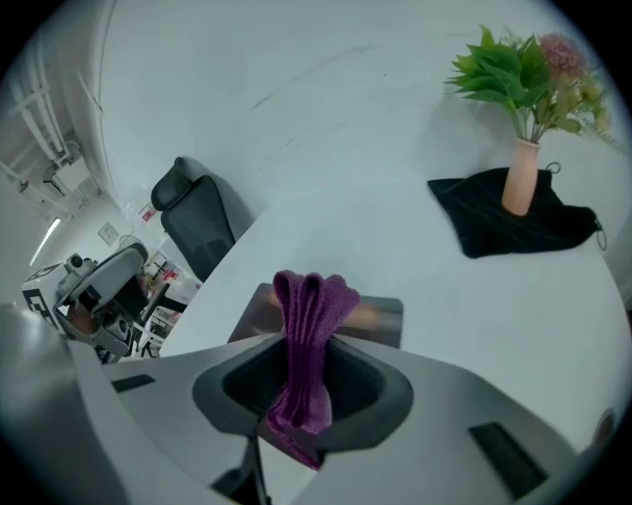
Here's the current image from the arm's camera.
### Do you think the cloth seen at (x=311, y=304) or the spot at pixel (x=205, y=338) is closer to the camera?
the cloth seen at (x=311, y=304)

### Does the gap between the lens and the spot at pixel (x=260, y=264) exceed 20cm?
Yes.

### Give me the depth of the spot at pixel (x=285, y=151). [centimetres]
Roughly 39.9cm from the viewpoint.

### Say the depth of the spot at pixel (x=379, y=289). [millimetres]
The camera is 197mm from the spot at pixel (x=379, y=289).

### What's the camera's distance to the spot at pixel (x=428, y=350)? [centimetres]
Maybe 12.7cm.

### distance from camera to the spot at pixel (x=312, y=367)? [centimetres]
Roughly 8.8cm from the viewpoint.

